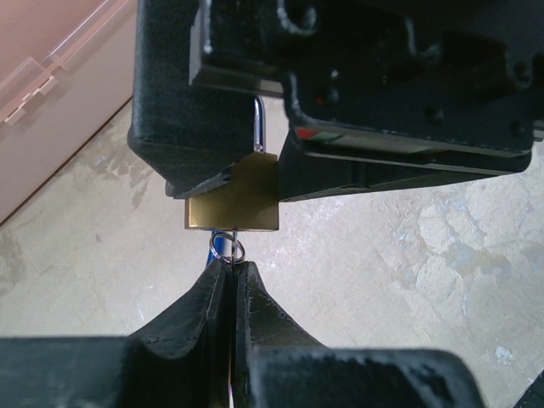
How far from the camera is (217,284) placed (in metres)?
0.108

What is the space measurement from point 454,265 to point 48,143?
446mm

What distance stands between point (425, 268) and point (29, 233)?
0.438 meters

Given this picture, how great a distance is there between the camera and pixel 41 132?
0.401 metres

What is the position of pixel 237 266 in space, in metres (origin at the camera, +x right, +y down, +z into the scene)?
(-0.012, 0.022, 0.129)

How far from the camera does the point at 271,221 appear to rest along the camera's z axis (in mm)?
141

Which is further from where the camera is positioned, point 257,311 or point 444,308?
point 444,308

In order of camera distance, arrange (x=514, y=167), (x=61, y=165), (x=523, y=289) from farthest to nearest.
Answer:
(x=61, y=165) > (x=523, y=289) > (x=514, y=167)

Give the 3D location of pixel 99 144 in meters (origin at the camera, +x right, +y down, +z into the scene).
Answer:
(-0.223, -0.077, 0.459)

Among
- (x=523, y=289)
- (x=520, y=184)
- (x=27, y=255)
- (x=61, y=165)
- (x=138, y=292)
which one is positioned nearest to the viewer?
(x=523, y=289)

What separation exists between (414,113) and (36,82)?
0.419m

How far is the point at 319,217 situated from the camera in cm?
34.7

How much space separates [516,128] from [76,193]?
464mm

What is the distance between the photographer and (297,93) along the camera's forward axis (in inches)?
1.86

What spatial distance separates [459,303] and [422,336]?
39 millimetres

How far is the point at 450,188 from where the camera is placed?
1.079ft

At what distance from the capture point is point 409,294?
0.987ft

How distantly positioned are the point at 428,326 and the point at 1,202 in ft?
1.558

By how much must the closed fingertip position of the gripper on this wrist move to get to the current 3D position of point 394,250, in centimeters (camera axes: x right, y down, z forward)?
(12.0, 1.4, 17.1)

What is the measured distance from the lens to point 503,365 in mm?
267

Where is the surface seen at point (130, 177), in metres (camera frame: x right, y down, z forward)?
(-0.168, -0.032, 0.423)

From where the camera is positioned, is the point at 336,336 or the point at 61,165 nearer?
the point at 336,336

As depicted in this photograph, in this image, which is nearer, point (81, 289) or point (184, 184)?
point (184, 184)

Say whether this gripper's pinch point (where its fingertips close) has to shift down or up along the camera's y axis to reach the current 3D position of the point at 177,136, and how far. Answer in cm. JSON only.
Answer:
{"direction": "up", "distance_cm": 3.6}

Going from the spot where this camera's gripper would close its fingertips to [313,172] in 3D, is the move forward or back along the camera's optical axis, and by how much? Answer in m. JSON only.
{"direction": "back", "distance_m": 0.026}

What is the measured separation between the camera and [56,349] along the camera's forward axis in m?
0.031

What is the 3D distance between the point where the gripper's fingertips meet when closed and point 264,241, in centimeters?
20.2
